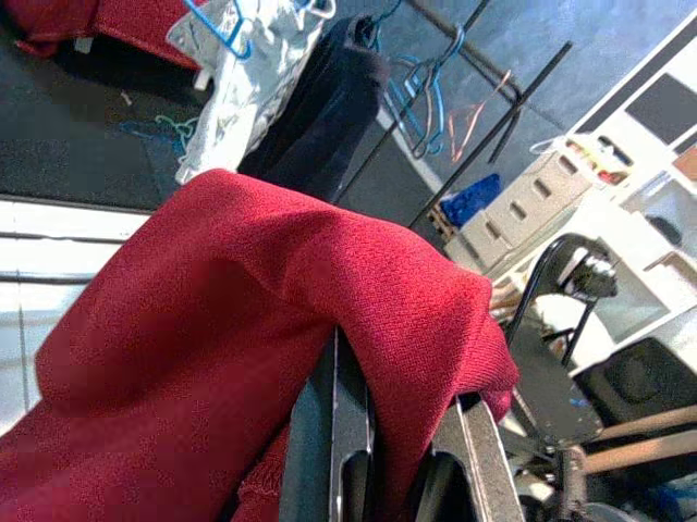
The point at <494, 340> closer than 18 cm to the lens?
Yes.

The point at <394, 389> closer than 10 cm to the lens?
Yes.

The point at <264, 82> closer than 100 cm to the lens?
Yes.

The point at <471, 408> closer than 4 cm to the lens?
No.

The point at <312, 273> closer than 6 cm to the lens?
No.

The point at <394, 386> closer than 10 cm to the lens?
Yes.

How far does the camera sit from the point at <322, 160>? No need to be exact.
The point at <322, 160> appears at a camera distance of 74 cm.

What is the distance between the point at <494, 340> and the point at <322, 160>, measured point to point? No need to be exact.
The point at <494, 340> and the point at <322, 160> are 68 cm apart.

